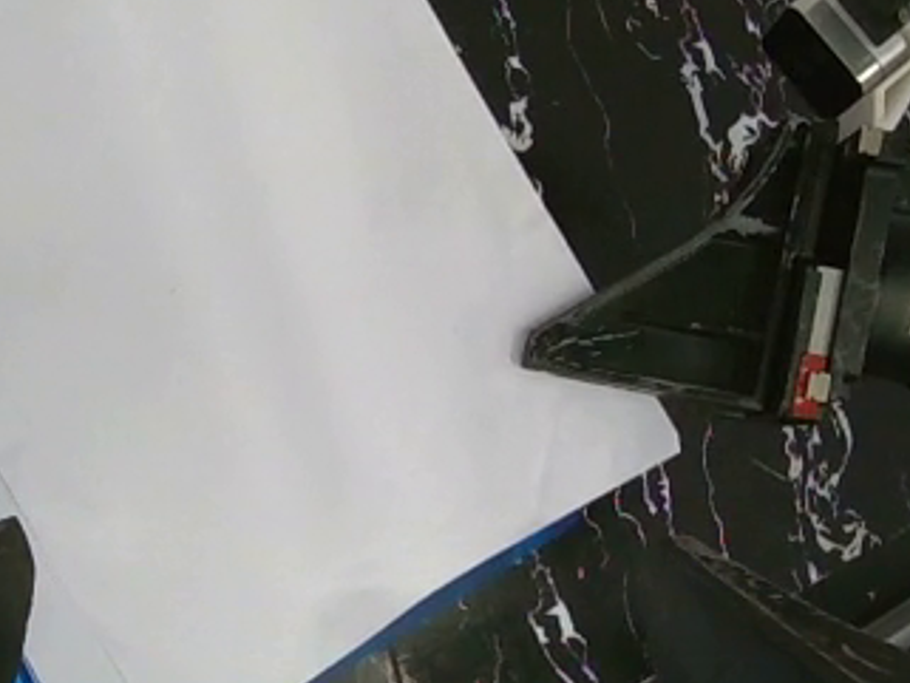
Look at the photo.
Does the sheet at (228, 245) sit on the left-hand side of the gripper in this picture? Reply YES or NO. YES.
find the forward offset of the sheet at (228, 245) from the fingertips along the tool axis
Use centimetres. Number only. 20.6
